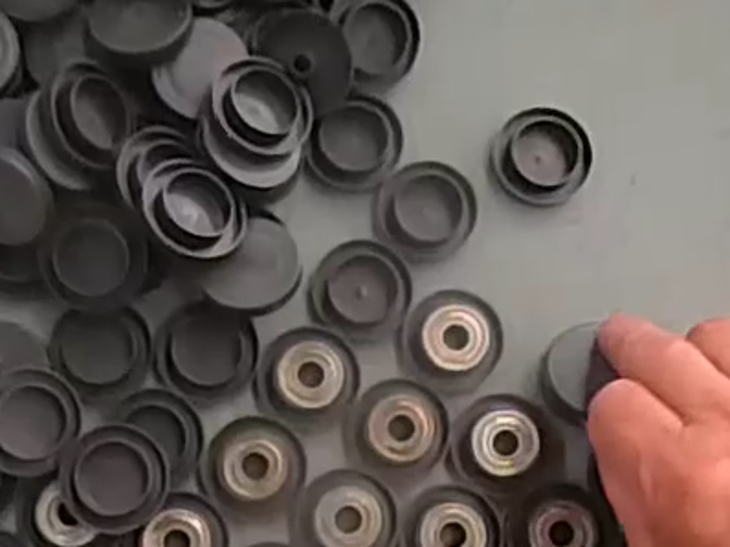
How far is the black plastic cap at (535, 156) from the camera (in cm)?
35.7
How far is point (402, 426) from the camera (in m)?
0.341
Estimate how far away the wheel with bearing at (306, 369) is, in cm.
34.4
